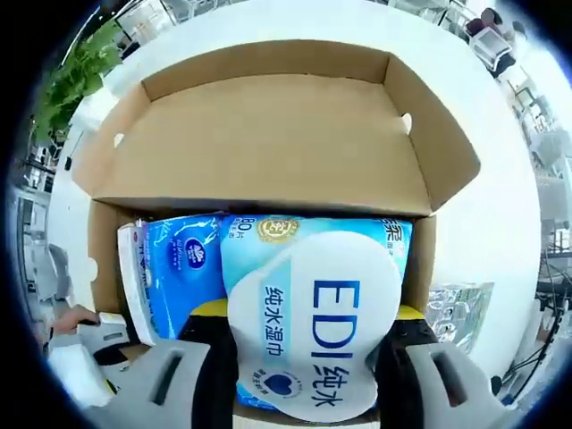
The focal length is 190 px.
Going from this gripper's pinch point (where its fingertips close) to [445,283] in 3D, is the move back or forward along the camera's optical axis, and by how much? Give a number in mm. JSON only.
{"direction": "forward", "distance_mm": 36}

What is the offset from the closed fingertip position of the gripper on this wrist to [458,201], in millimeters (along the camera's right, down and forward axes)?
(193, -77, 47)

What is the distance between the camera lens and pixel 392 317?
0.213 ft

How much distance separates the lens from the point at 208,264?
0.388ft

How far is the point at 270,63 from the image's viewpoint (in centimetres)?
13.6

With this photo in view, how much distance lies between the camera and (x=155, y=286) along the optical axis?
0.393ft

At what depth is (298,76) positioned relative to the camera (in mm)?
145

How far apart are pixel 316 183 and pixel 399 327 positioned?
0.273ft

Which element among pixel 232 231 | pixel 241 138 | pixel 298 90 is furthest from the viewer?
pixel 298 90

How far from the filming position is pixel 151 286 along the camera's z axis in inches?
4.75

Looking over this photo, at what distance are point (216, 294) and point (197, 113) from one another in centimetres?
14.8

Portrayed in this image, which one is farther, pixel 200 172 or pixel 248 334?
pixel 200 172

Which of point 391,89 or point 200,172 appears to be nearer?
point 200,172

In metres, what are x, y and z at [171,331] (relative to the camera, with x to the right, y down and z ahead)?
(-0.112, 0.099, 0.115)

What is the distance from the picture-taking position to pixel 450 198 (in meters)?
0.069

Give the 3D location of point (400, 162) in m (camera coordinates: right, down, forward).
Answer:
(0.062, -0.034, 0.098)

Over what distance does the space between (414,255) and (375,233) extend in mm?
36

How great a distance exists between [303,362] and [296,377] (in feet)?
0.037

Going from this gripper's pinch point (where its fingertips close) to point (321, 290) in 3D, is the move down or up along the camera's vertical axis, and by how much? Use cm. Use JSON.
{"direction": "up", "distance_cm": 2.8}

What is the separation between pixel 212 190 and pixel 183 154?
1.83 inches

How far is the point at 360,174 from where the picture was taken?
96 millimetres

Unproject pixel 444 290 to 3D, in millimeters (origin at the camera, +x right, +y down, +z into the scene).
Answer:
(170, 84, 158)

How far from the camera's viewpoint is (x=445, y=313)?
15.1 cm

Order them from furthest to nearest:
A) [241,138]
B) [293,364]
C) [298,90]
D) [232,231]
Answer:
[298,90]
[241,138]
[232,231]
[293,364]

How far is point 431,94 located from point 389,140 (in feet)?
0.150

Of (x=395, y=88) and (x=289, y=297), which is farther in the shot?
(x=395, y=88)

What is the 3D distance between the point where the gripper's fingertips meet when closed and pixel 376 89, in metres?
0.187
